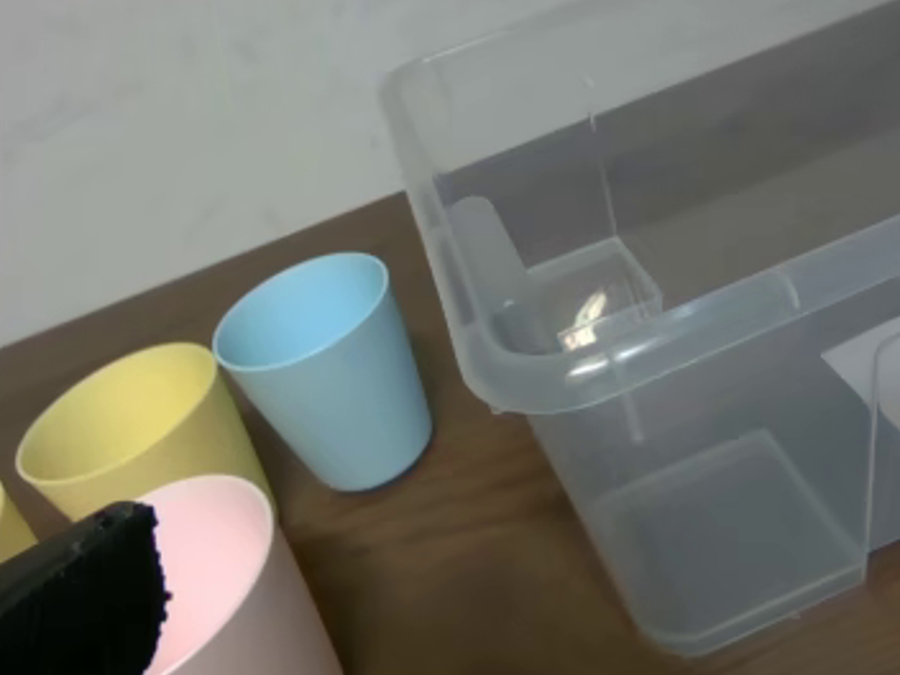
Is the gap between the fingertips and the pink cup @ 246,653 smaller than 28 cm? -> yep
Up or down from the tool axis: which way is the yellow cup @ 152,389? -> Go down.
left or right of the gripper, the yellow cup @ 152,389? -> Left for the yellow cup @ 152,389.
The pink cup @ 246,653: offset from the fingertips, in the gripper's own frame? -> The gripper should go 7.7 cm to the left, 12.1 cm down and 7.8 cm forward.
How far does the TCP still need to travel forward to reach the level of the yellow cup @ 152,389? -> About 21.4 cm along the axis.
